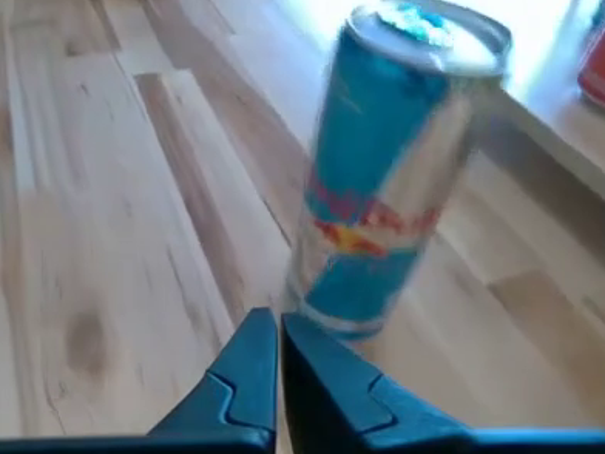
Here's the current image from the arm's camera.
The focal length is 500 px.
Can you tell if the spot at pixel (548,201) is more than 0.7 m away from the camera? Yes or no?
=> no
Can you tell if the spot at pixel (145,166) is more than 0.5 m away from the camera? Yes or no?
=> no
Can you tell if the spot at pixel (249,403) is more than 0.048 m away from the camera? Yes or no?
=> yes
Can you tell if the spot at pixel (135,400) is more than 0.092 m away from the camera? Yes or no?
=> yes
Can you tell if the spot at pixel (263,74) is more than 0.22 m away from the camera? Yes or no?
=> yes
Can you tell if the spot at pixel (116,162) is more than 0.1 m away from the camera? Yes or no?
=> yes
